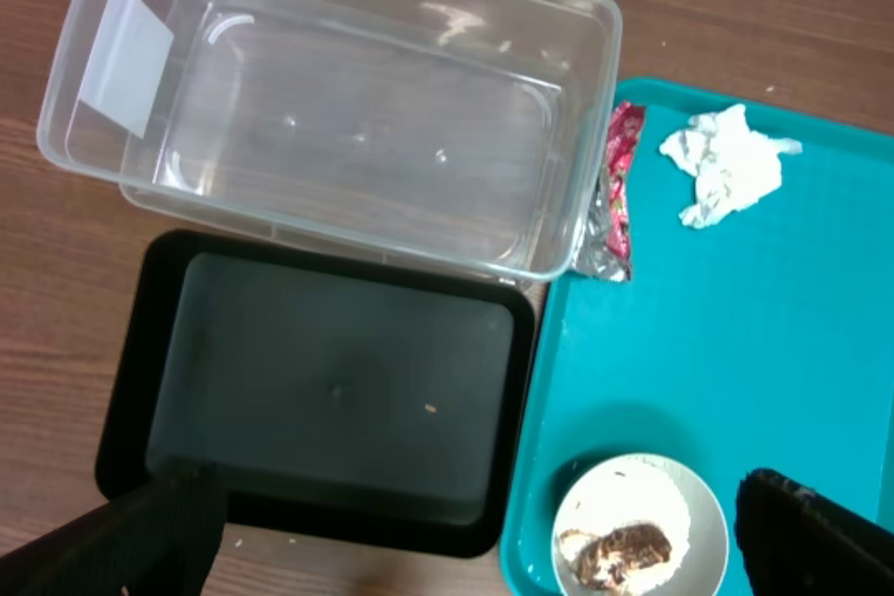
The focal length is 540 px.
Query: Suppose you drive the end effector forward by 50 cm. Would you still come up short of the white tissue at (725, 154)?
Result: Nope.
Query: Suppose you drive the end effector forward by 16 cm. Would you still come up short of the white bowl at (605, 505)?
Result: Yep.
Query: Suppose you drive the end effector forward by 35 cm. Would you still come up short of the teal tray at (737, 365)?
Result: Nope.
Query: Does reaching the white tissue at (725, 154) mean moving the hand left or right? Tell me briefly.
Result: Right for the white tissue at (725, 154).
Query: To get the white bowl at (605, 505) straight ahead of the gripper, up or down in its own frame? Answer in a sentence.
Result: You'd move down.
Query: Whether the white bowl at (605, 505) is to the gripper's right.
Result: Yep.
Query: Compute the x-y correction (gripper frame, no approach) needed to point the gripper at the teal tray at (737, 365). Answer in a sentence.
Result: You'd move 19.9 cm to the right and 15.8 cm down.
